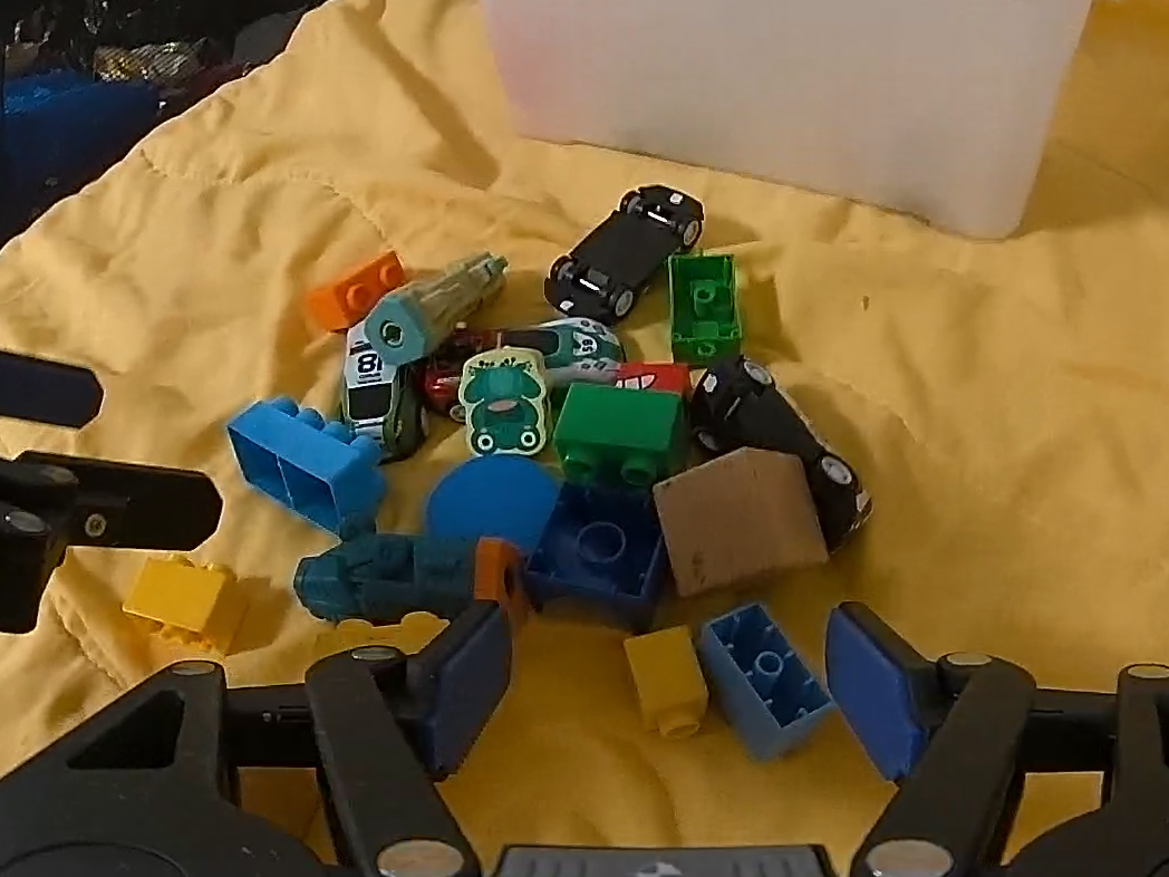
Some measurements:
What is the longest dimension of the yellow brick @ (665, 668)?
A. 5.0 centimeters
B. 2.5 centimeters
B.
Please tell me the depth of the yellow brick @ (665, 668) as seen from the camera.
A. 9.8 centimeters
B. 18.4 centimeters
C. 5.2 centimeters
B.
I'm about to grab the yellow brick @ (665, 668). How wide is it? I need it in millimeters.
15 millimeters
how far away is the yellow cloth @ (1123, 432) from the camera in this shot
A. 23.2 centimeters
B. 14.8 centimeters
A.
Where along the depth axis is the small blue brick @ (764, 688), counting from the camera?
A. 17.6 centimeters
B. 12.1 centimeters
A.
